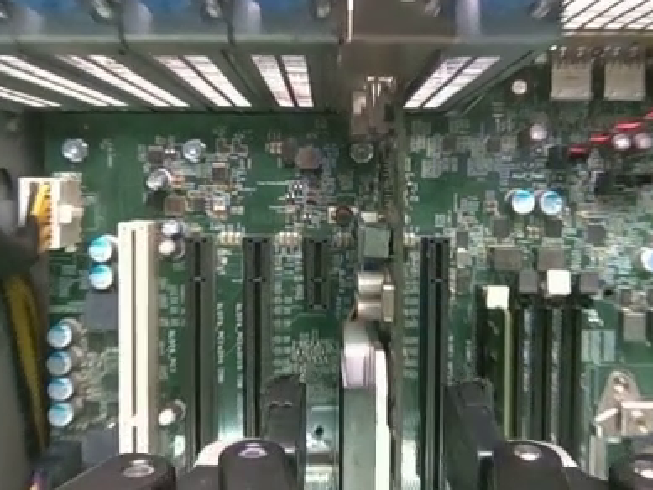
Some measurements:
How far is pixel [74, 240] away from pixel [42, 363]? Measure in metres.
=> about 0.044 metres
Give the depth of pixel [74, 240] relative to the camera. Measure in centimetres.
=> about 22.6 centimetres
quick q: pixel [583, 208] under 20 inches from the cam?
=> yes
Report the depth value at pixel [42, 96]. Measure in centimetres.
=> about 19.2 centimetres
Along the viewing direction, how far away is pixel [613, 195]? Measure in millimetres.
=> about 231 millimetres
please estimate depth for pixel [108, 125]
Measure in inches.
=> about 9.1 inches
